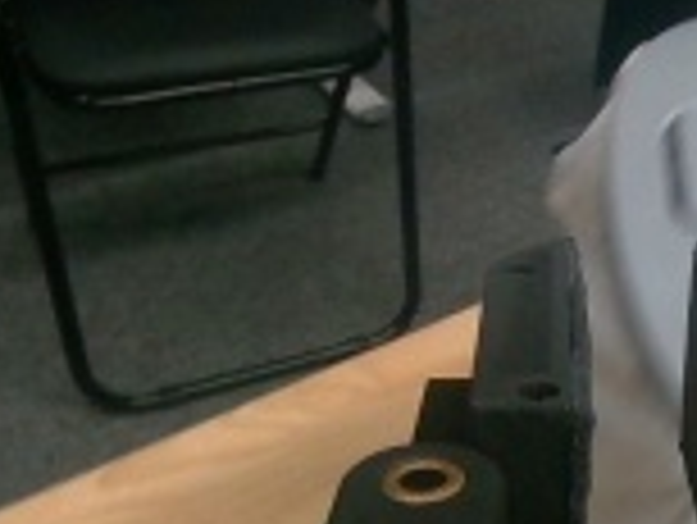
The distance between the camera and pixel (47, 348) comes out to 4 feet.
Along the camera's viewing axis, pixel (143, 339) is 4 feet out.
Looking through the camera, pixel (421, 271) is about 4 feet away.
From the viewpoint of this photo, the folding chair near (179, 25) is 4 feet away.
Of pixel (134, 362) and pixel (612, 29), the shallower in depth is pixel (134, 362).
From the lens, pixel (38, 20) is about 4 feet away.
